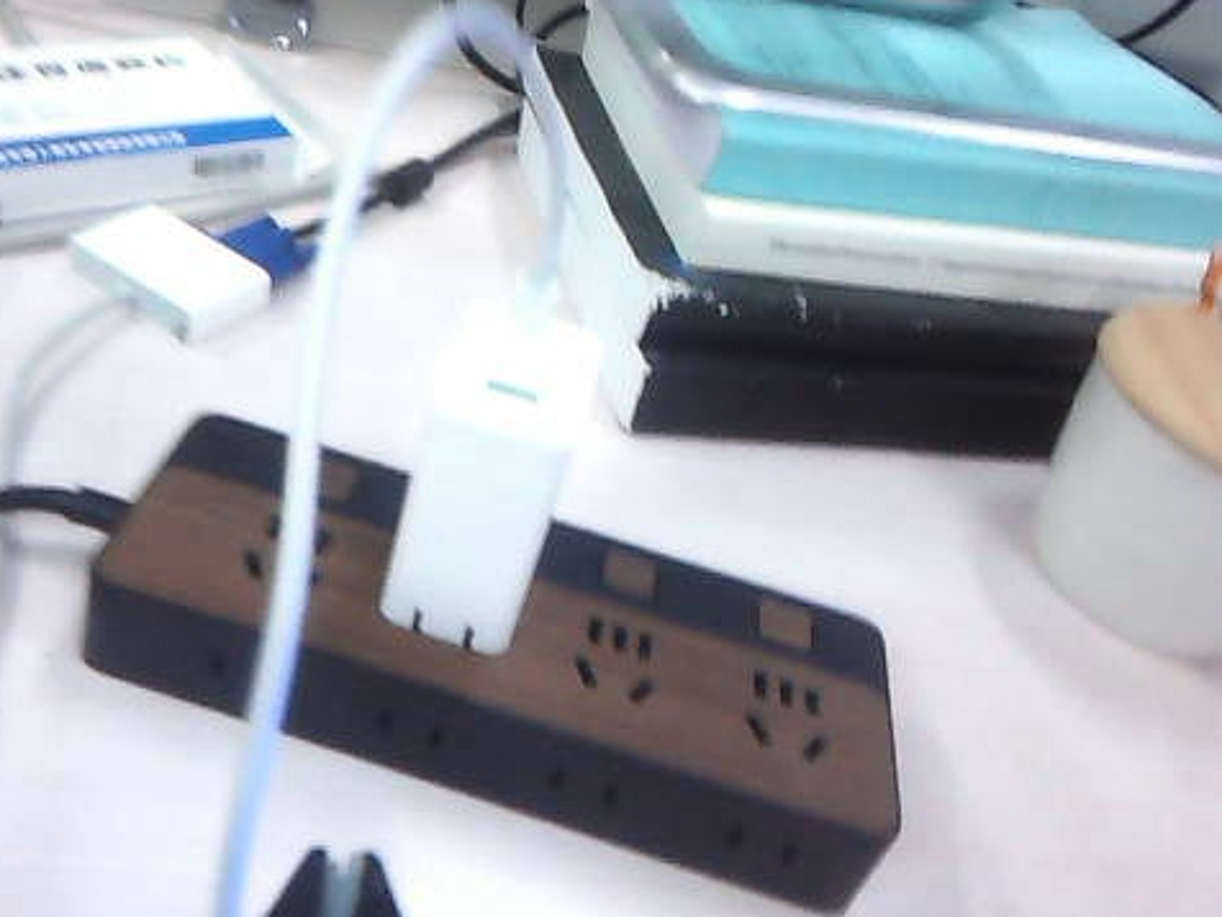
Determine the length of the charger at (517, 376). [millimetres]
It measures roughly 79 millimetres.

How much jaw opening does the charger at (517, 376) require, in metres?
Around 0.030 metres, I'd say.

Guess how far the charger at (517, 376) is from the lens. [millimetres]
I'd say 250 millimetres.

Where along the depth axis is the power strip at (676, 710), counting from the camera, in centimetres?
Maybe 27.3 centimetres.

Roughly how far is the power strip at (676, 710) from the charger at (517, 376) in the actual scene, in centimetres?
Just about 8.9 centimetres.

